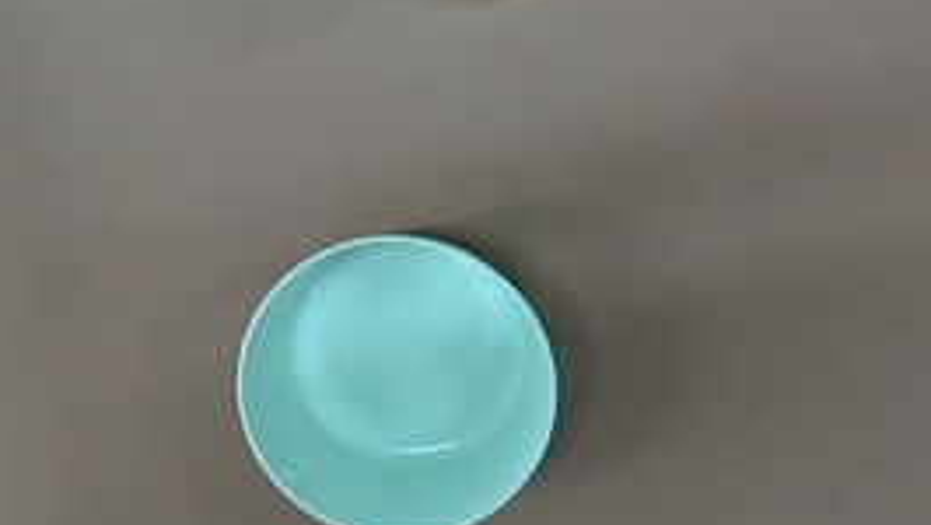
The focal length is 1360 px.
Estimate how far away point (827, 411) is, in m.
0.548
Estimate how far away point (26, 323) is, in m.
0.553
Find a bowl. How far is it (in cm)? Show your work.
Pixel: (397, 365)
Opposite edges: (239, 388), (554, 388)
Size in the image = 554 - 239 = 315 px
Physical size ≈ 12.3 cm
Depth = focal length * physical size / size in the image = 1360 * 12.3 / 315 = 53.1 cm
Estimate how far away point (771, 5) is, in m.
0.521
